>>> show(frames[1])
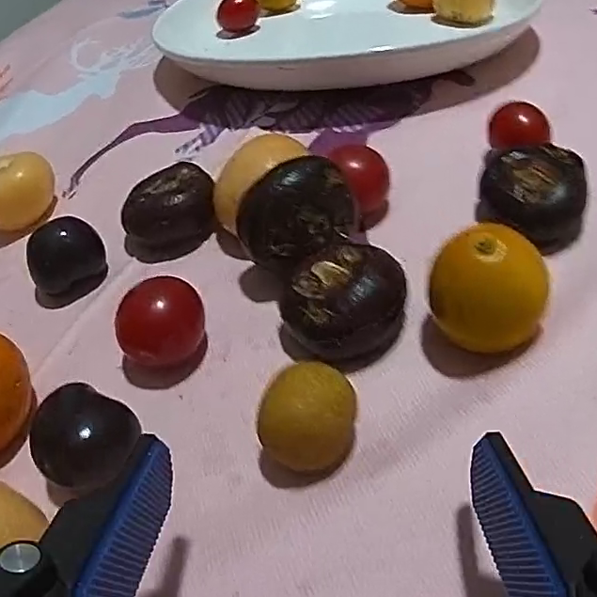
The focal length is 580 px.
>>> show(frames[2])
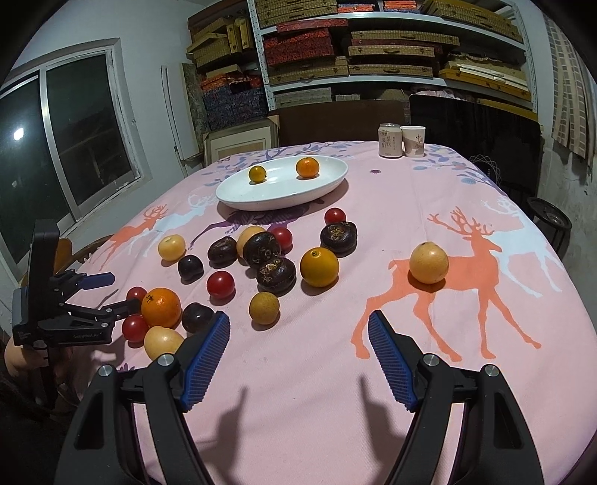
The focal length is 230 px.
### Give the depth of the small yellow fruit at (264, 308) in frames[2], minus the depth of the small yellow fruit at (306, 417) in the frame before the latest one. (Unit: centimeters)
4.5

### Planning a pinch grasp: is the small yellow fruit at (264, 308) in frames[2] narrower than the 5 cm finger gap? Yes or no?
Yes

